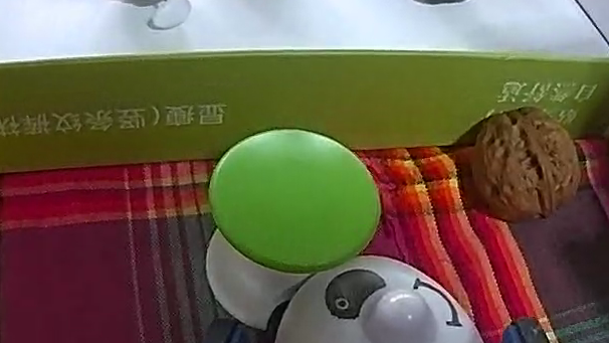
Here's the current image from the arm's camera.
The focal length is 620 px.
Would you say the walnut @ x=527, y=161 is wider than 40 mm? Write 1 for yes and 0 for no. 0
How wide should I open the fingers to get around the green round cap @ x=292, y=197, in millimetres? 33 mm
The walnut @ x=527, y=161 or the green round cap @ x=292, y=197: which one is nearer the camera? Should be the green round cap.
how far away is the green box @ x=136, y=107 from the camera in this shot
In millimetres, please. The camera is 131 mm from the green box @ x=136, y=107.
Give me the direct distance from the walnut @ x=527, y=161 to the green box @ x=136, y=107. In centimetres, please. The distance is about 9.6 cm.
